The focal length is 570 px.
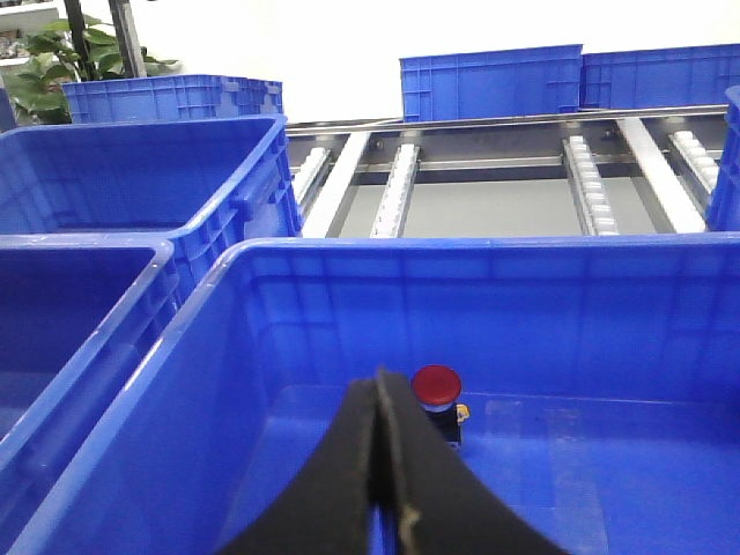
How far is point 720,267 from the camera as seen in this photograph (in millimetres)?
411

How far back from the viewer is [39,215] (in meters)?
0.86

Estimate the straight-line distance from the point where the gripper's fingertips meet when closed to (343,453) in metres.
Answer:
0.03

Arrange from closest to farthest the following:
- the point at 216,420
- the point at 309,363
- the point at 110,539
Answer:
the point at 110,539 → the point at 216,420 → the point at 309,363

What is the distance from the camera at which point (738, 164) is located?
0.62 m

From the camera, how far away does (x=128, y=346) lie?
1.345ft

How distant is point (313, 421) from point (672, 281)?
1.031 feet

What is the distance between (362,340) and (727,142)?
483 millimetres

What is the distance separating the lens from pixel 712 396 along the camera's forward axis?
47.4cm

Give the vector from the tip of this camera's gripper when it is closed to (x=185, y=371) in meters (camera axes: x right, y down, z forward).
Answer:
(-0.124, 0.040, 0.266)

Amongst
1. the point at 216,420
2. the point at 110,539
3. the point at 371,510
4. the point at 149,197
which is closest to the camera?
the point at 371,510

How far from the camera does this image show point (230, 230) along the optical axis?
1.910ft

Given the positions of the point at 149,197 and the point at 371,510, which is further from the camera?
the point at 149,197

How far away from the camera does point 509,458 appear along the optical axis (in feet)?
1.51

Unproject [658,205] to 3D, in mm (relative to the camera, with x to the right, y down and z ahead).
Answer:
(385, -78, 756)

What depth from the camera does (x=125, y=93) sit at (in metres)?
1.53

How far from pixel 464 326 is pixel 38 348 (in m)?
0.43

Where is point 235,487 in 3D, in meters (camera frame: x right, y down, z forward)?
(-0.104, 0.177, 0.454)

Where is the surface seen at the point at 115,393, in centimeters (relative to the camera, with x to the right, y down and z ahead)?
(-17.0, 8.8, 38.8)

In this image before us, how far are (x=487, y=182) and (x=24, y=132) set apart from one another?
760 millimetres

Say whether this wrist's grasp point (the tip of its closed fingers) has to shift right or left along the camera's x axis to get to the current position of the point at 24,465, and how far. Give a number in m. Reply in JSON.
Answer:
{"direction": "left", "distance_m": 0.191}

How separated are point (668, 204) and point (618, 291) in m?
0.37

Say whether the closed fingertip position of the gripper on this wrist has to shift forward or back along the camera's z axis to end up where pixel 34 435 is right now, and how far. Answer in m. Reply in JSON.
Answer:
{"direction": "forward", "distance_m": 0.206}

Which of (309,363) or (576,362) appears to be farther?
(309,363)

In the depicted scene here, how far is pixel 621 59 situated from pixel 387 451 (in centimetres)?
180.7

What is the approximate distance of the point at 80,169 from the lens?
83.7 cm

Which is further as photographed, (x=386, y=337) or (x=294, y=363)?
(x=294, y=363)
